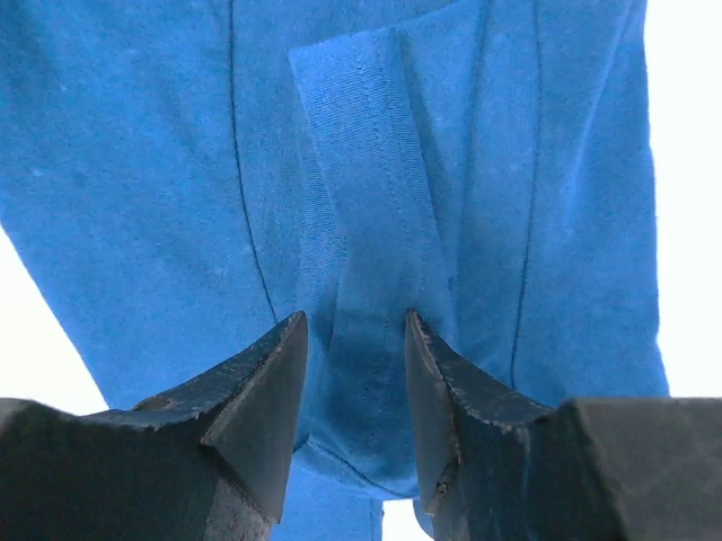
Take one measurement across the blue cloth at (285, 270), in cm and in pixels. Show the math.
Physical size ≈ 23.0 cm
Endpoints: (29, 270), (654, 270)
Apparent size = 654 − 29 = 625 px
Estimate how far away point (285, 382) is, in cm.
11.4
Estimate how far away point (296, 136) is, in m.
0.145
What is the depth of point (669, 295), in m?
0.183
